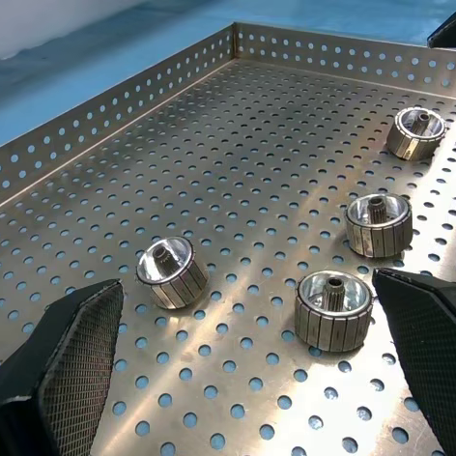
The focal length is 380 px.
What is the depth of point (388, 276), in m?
0.098
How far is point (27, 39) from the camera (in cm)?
56.4
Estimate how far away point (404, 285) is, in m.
0.090
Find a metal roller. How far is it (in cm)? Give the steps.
Pixel: (332, 299)
Edges: (294, 306), (370, 316)
Span in pixels = √((370 - 294)² + (316 - 306)²) = 77 px
True span ≈ 3.5 cm
Depth = focal length · true span / span in pixels = 380 · 3.5 / 77 = 17.3 cm
